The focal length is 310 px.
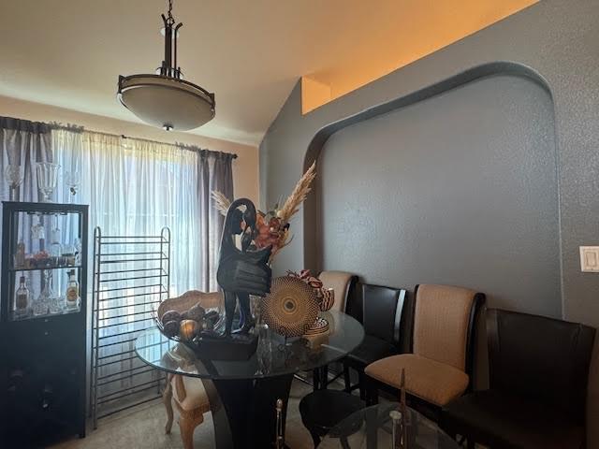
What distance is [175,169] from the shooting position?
3.15 m

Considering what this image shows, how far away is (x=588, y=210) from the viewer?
1472 mm

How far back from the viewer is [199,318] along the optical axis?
162 cm

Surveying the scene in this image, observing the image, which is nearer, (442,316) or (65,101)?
(442,316)

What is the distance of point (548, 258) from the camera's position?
1764 mm

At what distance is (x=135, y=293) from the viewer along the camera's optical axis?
9.36 feet

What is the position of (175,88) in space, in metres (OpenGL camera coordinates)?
(-0.50, 0.55, -1.25)

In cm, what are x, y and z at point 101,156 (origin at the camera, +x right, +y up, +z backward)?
(-175, 60, -273)

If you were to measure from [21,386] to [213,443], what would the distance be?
1318 mm

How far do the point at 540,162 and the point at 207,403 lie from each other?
94.9 inches

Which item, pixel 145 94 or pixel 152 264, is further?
pixel 152 264

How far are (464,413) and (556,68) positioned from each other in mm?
1773

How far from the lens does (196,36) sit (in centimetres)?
223

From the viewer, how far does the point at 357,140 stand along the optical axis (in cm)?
282

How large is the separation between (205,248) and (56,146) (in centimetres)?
152

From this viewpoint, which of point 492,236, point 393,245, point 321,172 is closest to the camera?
point 492,236

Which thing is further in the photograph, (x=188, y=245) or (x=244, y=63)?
(x=188, y=245)

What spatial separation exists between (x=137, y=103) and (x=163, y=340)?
126 centimetres

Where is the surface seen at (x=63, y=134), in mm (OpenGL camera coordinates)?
(-1945, 744, -2545)

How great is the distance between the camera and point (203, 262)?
3270mm

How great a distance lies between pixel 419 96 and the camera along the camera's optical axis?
228 centimetres

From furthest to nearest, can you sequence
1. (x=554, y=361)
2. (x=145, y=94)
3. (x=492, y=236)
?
(x=492, y=236), (x=554, y=361), (x=145, y=94)

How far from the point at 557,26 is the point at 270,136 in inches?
102
